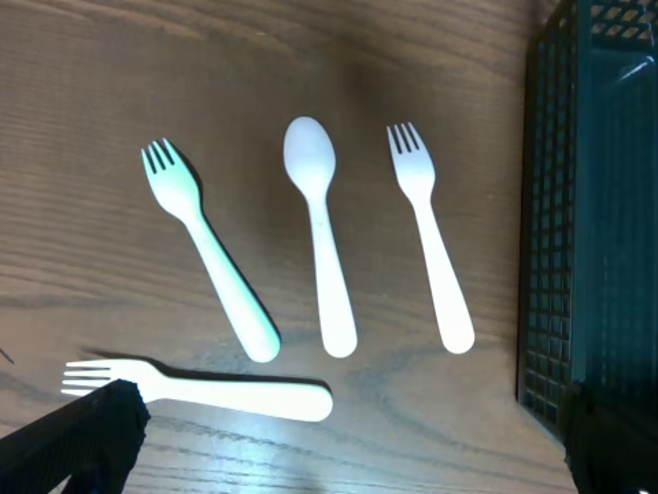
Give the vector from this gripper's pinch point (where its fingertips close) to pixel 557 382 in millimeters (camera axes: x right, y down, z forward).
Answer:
(125, 42, 149)

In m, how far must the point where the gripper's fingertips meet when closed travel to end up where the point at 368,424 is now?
0.21

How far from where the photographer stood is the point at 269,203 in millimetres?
296

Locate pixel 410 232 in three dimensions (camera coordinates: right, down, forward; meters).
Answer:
(0.055, -0.010, 0.299)

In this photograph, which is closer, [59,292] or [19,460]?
[19,460]

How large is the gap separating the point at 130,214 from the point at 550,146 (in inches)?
10.61

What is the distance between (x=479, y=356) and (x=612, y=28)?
244 mm

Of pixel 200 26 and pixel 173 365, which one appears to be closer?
pixel 173 365

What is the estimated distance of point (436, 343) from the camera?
0.29 m

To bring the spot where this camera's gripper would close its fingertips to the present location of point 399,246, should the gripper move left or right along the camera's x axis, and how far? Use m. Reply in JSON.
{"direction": "right", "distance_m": 0.045}

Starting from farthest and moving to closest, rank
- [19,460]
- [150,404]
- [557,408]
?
[150,404]
[557,408]
[19,460]

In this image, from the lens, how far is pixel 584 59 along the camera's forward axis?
0.24 metres

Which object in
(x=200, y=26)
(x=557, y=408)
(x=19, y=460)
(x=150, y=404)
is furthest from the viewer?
(x=200, y=26)

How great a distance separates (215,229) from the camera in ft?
0.96

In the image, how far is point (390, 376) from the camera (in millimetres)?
291

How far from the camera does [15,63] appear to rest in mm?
295

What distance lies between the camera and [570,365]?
22.3cm

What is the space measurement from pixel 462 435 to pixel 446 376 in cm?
4.0

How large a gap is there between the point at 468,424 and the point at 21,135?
0.35 metres

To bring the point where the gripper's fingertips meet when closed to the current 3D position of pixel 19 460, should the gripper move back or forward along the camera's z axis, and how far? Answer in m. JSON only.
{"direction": "back", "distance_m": 0.030}

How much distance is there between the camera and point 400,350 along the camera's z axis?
29.2 centimetres

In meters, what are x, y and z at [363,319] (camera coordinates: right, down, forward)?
(0.023, 0.047, 0.293)

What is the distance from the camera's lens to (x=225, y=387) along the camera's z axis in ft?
0.93

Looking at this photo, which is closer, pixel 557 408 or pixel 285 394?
pixel 557 408

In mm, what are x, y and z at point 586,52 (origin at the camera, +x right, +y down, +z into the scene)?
(143, -108, 241)

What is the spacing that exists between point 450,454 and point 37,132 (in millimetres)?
340

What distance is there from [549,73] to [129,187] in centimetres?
28.0
